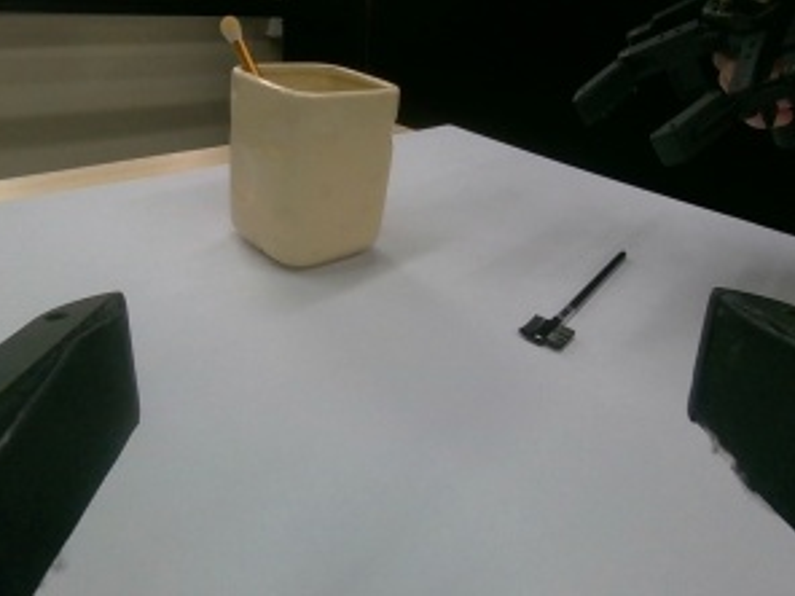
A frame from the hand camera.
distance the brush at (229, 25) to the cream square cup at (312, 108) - 3.3 in
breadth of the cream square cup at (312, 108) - 3.8 in
